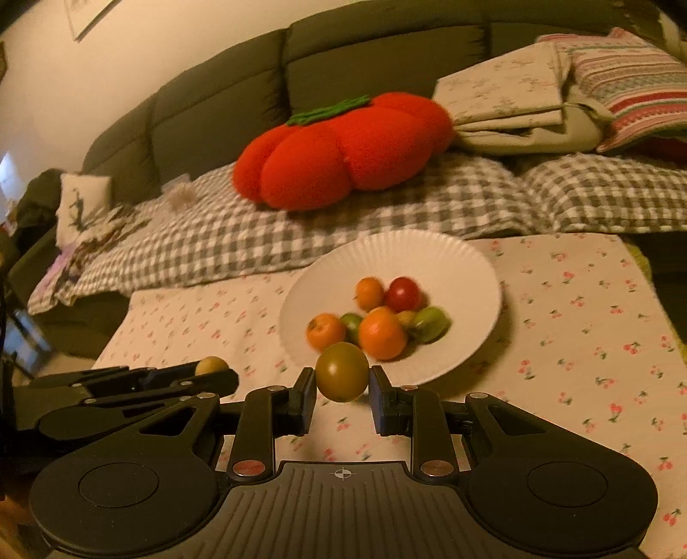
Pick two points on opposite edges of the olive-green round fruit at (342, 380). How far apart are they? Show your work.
True size ≈ 2.6 cm
Edges: (342, 342), (342, 402)
Size in pixels = 402 - 342 = 60 px
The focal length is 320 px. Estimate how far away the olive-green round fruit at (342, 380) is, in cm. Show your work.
Distance from the camera = focal length × true size / size in pixels = 320 × 2.6 / 60 = 13.9 cm
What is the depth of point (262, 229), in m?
0.46
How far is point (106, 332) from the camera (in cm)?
72.2
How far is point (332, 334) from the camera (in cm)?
27.1
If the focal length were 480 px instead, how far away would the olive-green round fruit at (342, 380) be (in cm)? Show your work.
Distance from the camera = focal length × true size / size in pixels = 480 × 2.6 / 60 = 20.8 cm
